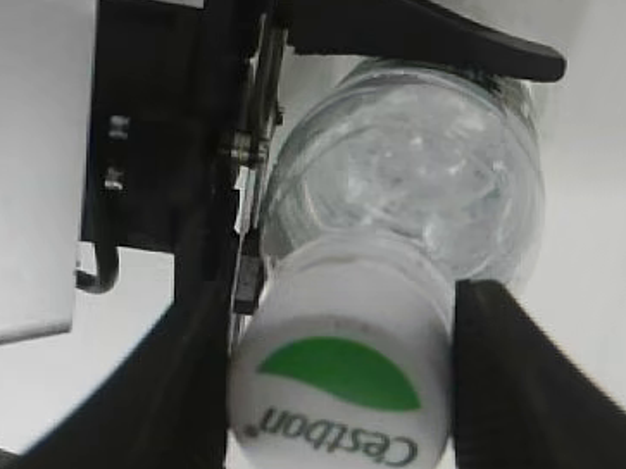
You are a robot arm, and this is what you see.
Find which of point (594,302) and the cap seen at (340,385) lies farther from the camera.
point (594,302)
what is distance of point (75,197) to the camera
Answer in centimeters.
14.7 cm
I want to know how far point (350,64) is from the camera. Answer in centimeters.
27.3 cm
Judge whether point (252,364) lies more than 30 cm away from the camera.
no
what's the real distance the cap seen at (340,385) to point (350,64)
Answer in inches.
6.9 in
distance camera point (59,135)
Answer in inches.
5.6 in
